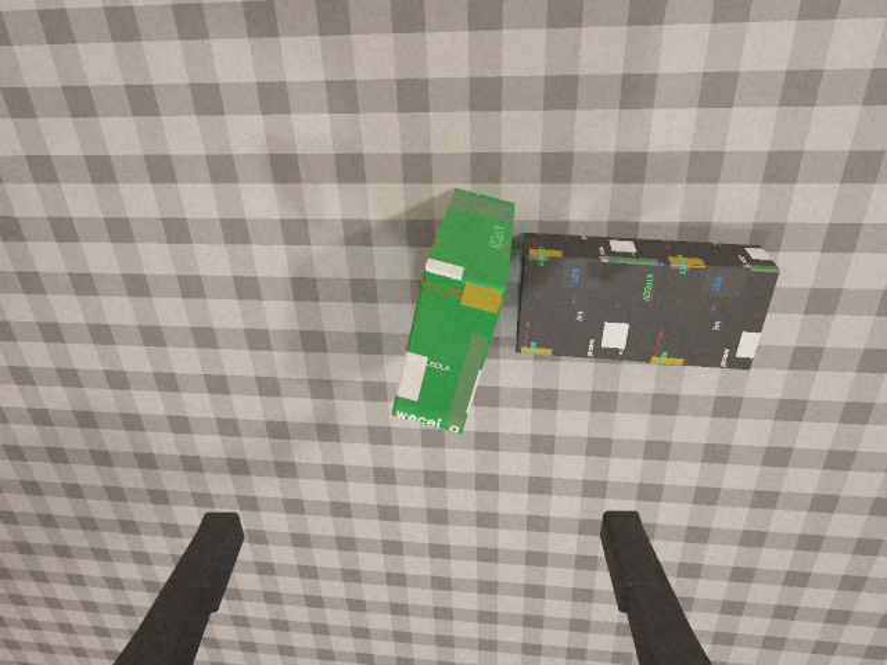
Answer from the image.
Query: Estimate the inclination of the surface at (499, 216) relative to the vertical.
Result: 0 deg
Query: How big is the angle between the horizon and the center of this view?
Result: 59 deg
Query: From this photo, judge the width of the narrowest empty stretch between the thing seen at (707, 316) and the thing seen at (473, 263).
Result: 7 mm
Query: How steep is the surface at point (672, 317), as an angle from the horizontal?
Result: 0 deg
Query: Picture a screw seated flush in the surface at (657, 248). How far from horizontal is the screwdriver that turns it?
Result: 0 deg
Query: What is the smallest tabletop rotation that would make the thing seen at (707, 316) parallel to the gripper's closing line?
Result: 2 deg
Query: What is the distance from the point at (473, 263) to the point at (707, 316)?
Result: 100 mm
